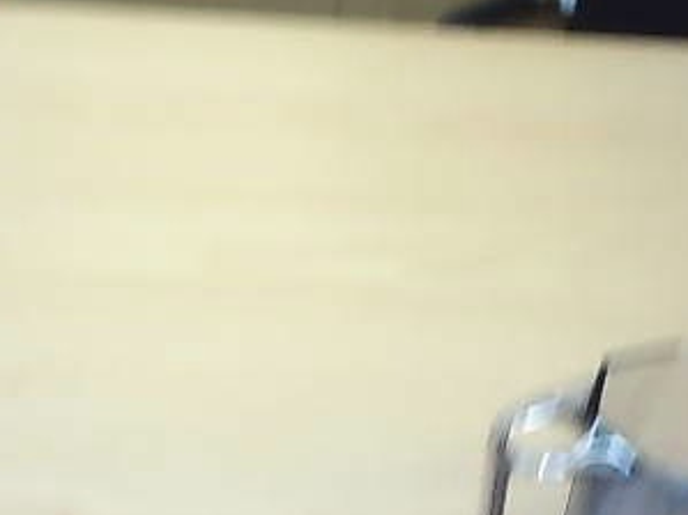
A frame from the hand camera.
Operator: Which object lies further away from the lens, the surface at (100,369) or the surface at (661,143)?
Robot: surface at (661,143)
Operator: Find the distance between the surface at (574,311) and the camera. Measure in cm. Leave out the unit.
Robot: 58.2
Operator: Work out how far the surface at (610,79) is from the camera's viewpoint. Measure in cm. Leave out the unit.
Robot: 92.7
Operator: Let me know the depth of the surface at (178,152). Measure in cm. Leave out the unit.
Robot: 69.4
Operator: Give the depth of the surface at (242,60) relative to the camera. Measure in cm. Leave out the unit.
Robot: 86.1
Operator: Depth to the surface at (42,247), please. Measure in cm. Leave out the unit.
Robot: 57.1
